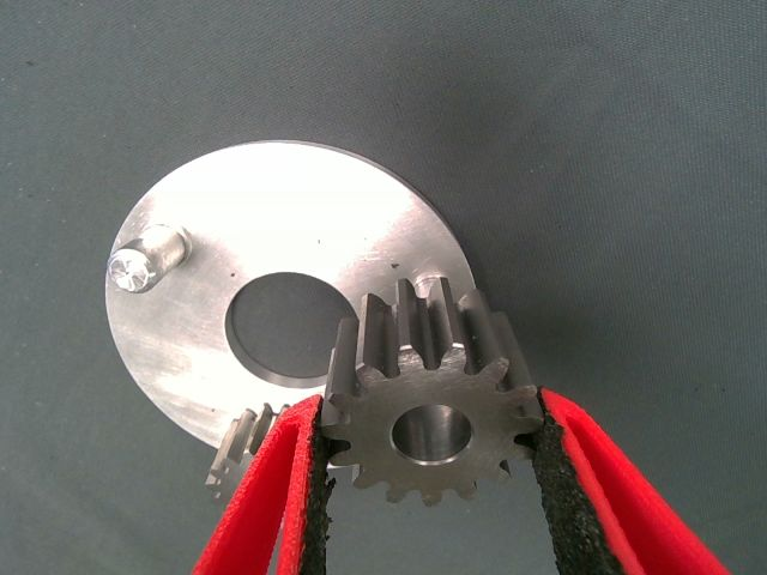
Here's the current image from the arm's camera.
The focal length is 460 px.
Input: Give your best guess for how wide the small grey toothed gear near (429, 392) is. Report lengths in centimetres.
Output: 3.9 cm wide.
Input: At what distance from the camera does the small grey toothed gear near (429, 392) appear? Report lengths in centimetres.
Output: Its depth is about 8.1 cm.
